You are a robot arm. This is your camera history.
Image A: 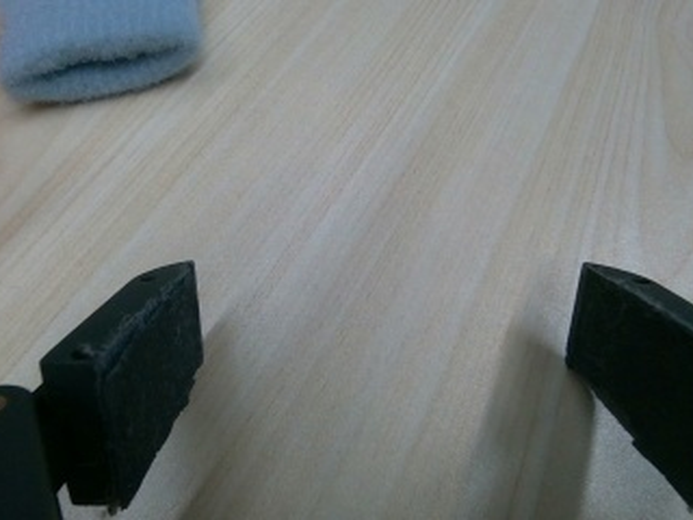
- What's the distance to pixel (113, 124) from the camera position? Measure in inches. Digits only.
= 5.3
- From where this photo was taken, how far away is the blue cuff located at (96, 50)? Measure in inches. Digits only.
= 5.0
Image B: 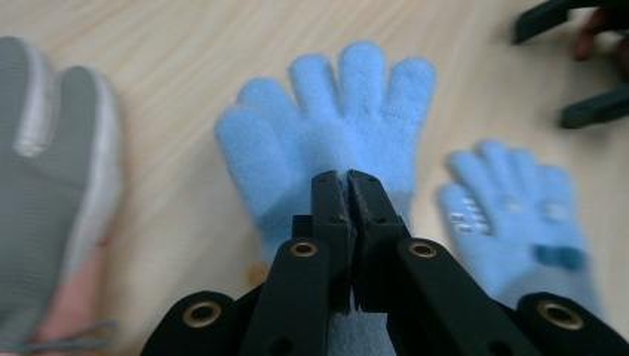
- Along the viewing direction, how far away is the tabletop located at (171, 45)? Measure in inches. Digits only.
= 7.9
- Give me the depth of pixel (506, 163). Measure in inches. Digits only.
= 7.7
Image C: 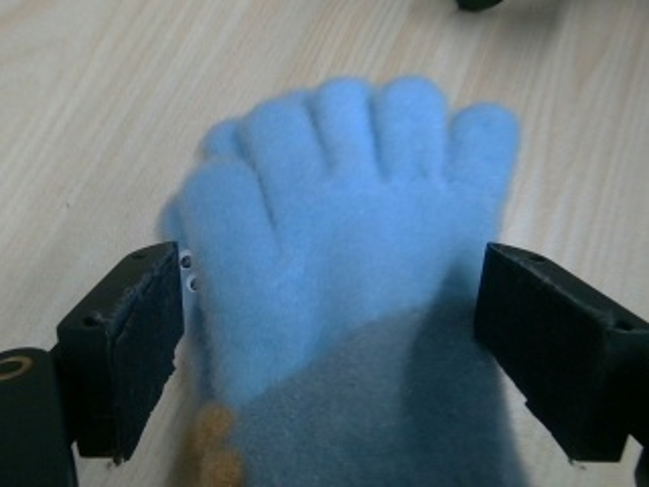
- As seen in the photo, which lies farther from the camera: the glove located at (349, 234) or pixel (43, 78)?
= pixel (43, 78)
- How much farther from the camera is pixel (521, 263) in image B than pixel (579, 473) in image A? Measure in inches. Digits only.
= 2.6
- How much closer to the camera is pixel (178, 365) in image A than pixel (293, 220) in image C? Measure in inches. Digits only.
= 1.2
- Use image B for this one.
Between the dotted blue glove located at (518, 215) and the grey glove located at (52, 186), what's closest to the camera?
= grey glove
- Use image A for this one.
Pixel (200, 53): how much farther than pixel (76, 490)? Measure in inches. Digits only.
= 3.5
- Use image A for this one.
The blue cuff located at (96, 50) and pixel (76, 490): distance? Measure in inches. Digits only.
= 4.5
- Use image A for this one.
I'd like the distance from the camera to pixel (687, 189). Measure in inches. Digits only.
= 5.0
